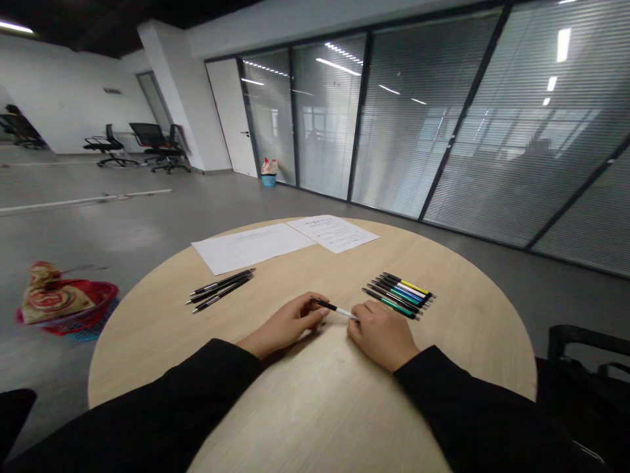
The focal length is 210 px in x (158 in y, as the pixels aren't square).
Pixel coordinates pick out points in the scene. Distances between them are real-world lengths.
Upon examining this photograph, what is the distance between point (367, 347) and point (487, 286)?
0.411 meters

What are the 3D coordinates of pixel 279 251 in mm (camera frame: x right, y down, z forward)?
(-97, 59, 632)

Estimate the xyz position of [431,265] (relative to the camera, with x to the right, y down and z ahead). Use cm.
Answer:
(33.9, 11.3, 56.3)

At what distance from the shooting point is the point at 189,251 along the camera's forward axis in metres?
0.643

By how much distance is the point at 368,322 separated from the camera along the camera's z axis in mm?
319

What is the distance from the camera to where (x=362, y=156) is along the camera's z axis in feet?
8.964

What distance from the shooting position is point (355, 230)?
30.45 inches

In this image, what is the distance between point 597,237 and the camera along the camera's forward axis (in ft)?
5.218

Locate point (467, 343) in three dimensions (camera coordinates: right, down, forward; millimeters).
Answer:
(278, 260, 343)

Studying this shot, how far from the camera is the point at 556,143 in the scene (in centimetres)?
471.4

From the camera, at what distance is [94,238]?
227.1 cm

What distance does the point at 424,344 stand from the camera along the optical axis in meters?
0.350

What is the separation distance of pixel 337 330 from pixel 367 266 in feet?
0.772

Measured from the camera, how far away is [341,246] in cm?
66.9
